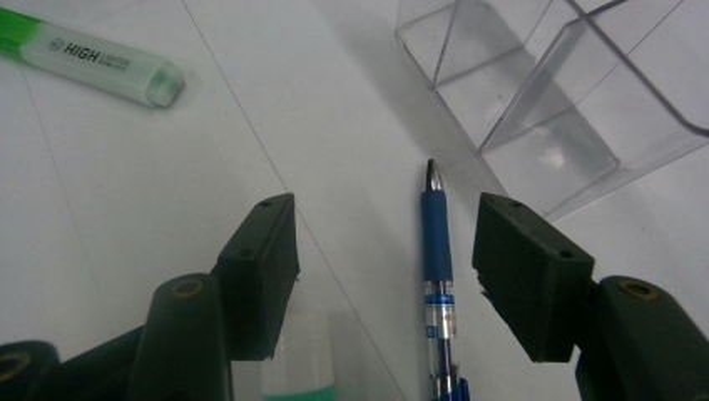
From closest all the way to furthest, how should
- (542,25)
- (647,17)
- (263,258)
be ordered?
(263,258)
(542,25)
(647,17)

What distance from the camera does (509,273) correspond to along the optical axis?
0.277ft

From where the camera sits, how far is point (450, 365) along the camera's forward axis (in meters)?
0.138

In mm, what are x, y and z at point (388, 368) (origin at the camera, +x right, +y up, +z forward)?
(14, -67, 145)

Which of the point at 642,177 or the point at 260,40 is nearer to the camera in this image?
the point at 642,177

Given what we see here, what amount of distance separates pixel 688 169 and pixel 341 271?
0.167 meters

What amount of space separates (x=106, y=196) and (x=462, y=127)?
17.2cm

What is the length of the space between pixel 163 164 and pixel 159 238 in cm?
3.6

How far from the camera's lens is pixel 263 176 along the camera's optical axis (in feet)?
0.564

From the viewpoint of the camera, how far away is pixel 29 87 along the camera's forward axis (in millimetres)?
190

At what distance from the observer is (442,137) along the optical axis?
176 mm

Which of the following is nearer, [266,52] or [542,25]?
[542,25]

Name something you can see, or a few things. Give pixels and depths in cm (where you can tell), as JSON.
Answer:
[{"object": "green highlighter", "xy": [91, 55], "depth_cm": 17.8}, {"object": "clear plastic organizer", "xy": [554, 92]}, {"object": "teal band", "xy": [300, 395]}, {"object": "blue pen", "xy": [435, 251], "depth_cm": 14.9}]

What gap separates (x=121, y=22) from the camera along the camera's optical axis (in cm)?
20.3

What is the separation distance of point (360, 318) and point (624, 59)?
12.2 centimetres

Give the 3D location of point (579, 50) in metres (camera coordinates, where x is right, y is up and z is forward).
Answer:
(0.059, 0.039, 0.094)

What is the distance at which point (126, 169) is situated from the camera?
0.174 m

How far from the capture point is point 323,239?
0.530ft
